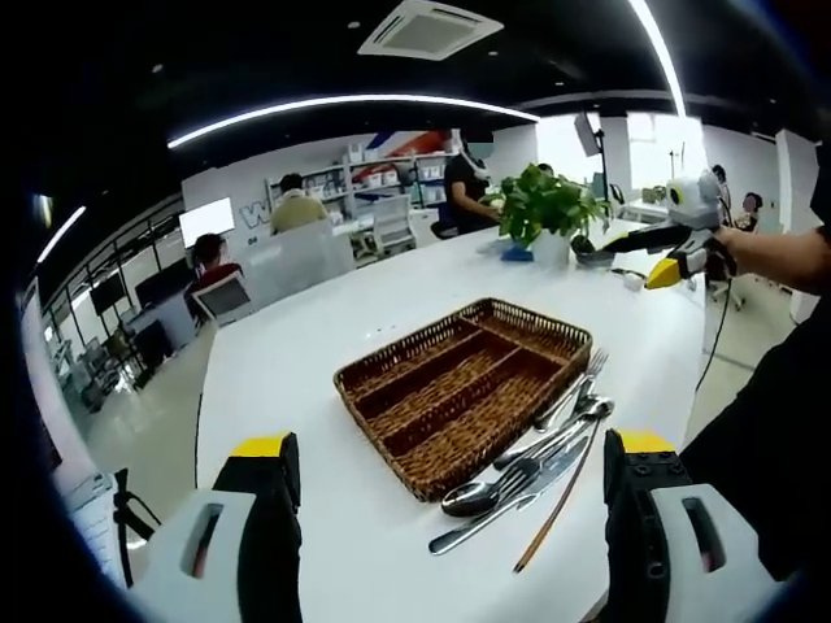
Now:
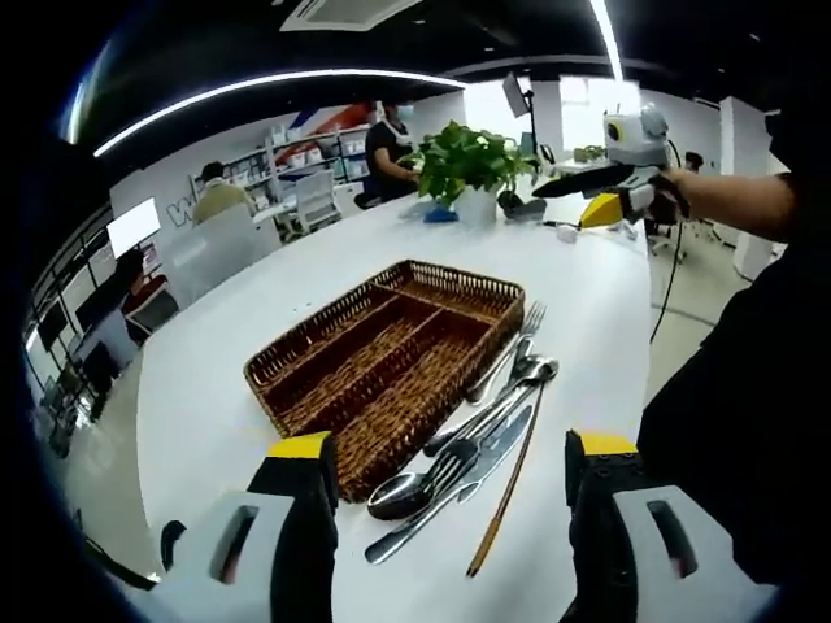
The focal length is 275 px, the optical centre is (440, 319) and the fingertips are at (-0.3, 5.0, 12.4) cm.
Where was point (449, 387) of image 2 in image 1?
[524, 414]
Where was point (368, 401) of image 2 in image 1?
[449, 419]
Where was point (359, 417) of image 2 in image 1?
[440, 431]
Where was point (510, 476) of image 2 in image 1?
[563, 492]
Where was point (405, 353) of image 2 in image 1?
[486, 382]
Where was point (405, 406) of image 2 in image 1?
[482, 427]
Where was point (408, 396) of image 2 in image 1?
[485, 418]
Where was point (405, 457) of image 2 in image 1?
[478, 468]
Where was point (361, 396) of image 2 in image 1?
[445, 414]
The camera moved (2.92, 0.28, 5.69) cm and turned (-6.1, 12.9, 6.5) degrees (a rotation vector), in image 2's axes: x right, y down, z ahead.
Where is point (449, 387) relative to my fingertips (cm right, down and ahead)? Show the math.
Same point in image 1: (524, 414)
Lens distortion: too large to triangulate
Depth by eye ~ 27.2 cm
Right of the camera ~ 0.9 cm
Down from the camera ~ 6.9 cm
From the fingertips = (right, down, depth) - fingertips = (0.9, 6.9, 27.2) - (-0.3, 5.0, 12.4) = (1.2, 1.9, 14.8) cm
Between the fingers? no
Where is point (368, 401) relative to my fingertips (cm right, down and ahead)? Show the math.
Same point in image 1: (449, 419)
Lens distortion: too large to triangulate
Depth by eye ~ 30.0 cm
Right of the camera ~ -8.4 cm
Down from the camera ~ 9.6 cm
From the fingertips = (right, down, depth) - fingertips = (-8.4, 9.6, 30.0) - (-0.3, 5.0, 12.4) = (-8.1, 4.6, 17.6) cm
Between the fingers? no
